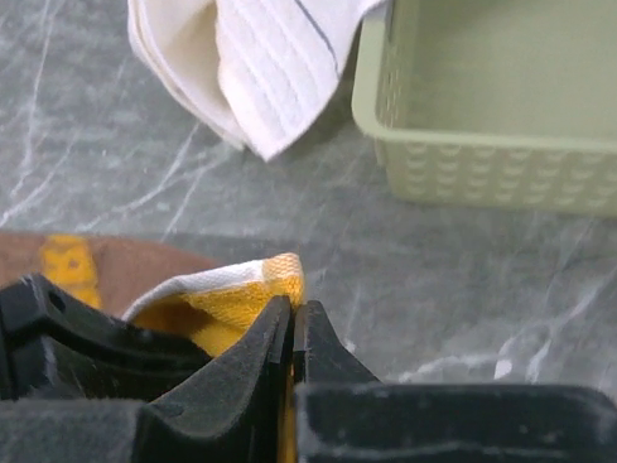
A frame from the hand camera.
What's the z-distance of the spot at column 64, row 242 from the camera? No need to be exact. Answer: 0.32 meters
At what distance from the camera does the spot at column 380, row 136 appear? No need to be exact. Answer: 0.24 meters
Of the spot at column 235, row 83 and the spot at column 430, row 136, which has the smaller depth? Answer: the spot at column 430, row 136
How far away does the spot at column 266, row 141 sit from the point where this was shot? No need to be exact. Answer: 0.31 meters
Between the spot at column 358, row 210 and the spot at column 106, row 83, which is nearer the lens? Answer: the spot at column 358, row 210
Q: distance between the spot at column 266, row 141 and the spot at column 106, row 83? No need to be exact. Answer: 0.15 meters
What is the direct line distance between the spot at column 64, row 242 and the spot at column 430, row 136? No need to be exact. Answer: 0.22 meters
